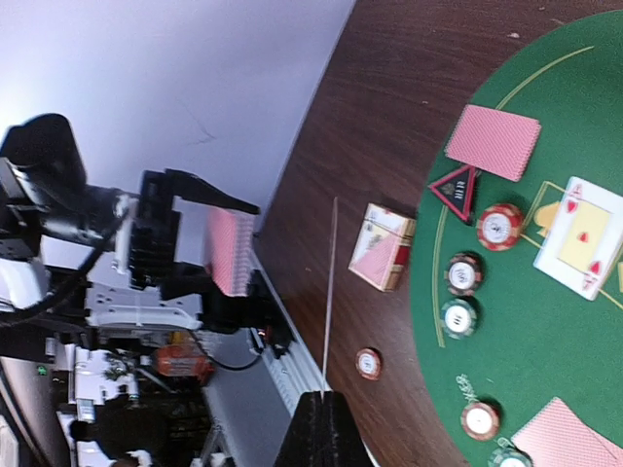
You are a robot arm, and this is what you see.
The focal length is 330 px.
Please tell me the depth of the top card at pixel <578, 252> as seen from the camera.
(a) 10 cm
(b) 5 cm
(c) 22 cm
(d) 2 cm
(c)
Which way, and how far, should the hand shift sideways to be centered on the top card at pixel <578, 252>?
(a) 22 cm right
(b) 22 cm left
(a)
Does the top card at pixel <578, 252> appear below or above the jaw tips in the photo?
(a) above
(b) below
(a)
